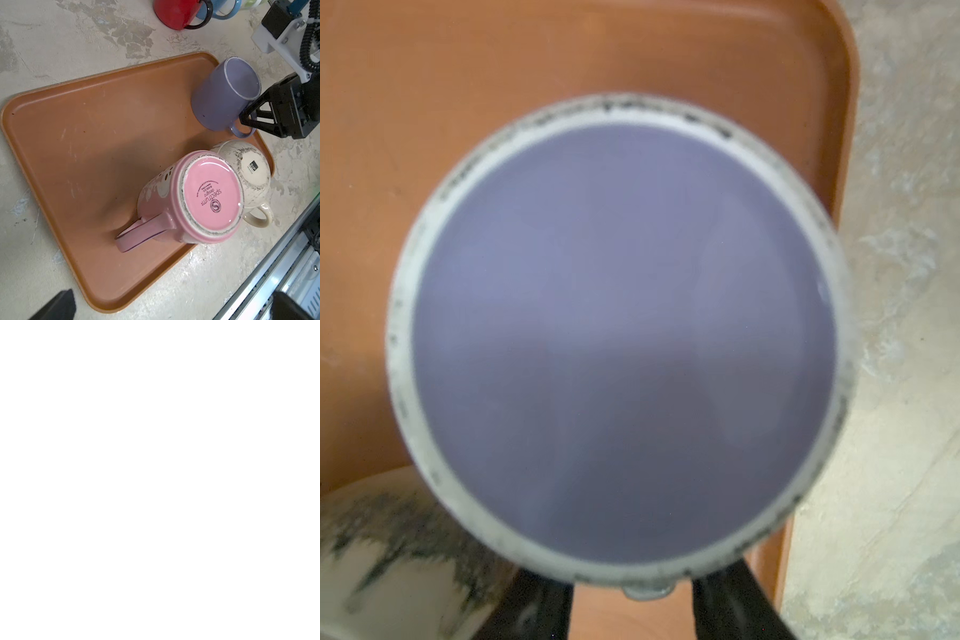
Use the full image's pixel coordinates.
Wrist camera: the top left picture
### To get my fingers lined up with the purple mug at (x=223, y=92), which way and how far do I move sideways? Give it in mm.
right 81mm

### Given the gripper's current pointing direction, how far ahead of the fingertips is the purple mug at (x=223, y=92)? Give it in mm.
265mm

